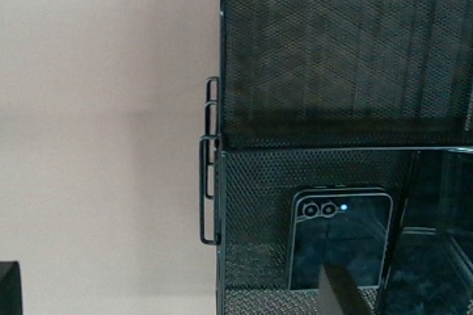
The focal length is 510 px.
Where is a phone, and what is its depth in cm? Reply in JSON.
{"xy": [338, 222], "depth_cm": 36.6}
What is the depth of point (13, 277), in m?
0.144
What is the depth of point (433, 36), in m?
0.463
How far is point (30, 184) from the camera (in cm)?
51.0
